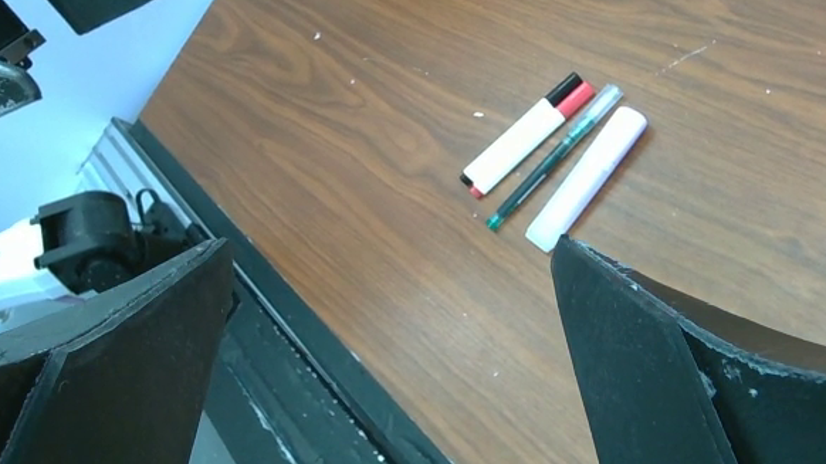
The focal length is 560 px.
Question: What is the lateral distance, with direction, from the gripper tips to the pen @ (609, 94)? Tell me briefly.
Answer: The side offset from the fingertips to the pen @ (609, 94) works out to 16.0 cm right.

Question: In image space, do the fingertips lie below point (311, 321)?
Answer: No.

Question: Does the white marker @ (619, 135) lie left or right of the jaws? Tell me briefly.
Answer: In the photo, the white marker @ (619, 135) is found to the right of the gripper.

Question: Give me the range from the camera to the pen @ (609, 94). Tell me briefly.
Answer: The range from the camera to the pen @ (609, 94) is 41.5 cm.

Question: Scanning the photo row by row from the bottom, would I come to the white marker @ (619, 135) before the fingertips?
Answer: No.

